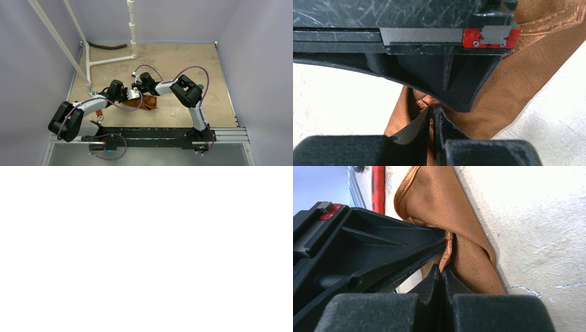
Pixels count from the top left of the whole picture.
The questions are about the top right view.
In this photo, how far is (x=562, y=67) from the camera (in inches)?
4.46

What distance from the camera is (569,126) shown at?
120 mm

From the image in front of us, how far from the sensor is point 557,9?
0.089m

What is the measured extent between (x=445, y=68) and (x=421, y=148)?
0.046m

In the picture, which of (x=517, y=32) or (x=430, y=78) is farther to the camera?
(x=430, y=78)

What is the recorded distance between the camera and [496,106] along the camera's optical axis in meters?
0.133

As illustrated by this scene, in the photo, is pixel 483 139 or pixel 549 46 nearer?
pixel 549 46

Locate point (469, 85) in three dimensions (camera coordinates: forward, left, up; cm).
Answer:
(10.6, -2.0, -0.1)

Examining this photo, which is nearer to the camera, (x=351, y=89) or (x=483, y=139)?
(x=483, y=139)

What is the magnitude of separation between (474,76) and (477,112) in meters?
0.053

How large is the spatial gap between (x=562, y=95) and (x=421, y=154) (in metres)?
0.117

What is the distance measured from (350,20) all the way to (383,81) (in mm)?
140

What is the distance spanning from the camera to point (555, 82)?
11.7cm

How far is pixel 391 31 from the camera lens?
0.167ft

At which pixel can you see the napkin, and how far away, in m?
(513,79), 0.119 m

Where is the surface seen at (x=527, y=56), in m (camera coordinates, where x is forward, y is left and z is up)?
(0.107, -0.062, 0.021)

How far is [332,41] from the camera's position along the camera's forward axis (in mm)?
61

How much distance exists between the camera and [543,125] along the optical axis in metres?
0.126
